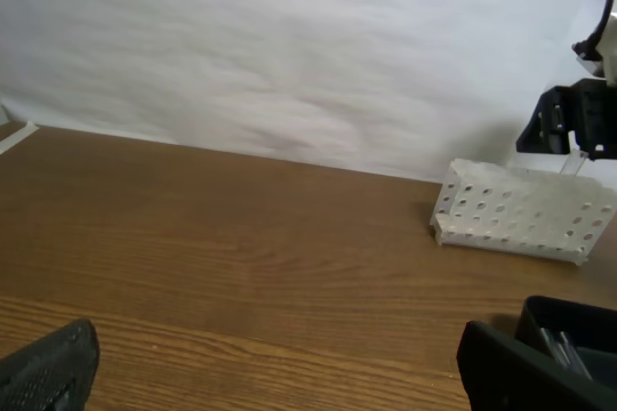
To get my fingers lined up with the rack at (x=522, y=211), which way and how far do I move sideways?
Right by 26.8 cm.

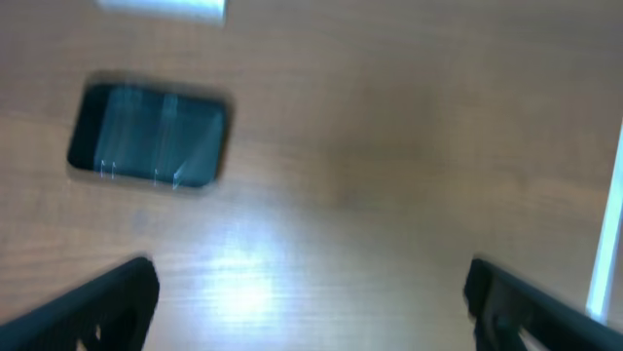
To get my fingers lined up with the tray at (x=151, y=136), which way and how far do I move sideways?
Left by 22.8 cm.

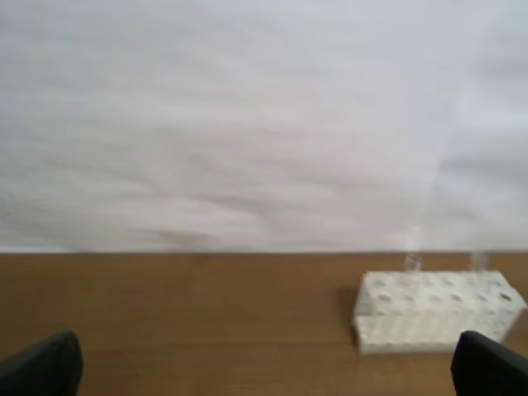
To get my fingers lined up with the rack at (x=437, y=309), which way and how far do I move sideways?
Right by 18.0 cm.

